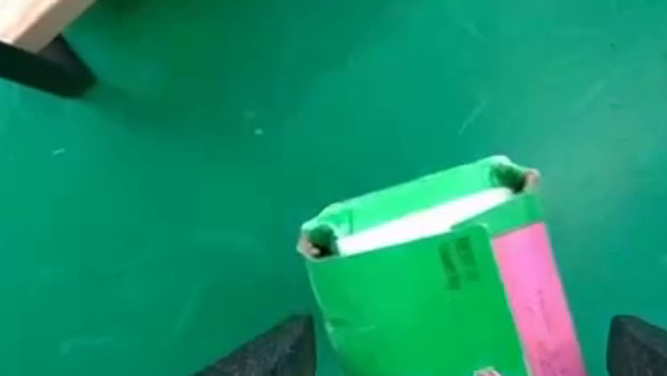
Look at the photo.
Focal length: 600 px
1. Give me the depth of the spot at <59, 375>.
about 21.7 centimeters
2. The spot at <30, 57> closer than 12 centimeters to the lens? Yes or no?
no
3. The spot at <512, 19> — depth?
about 21.3 centimeters
4. Tell me how far into the scene the spot at <242, 8> sits, measured from the camera.
about 21.8 centimeters
5. Tell me how far into the scene the spot at <361, 283> sits, measured from the camera.
about 9.0 centimeters
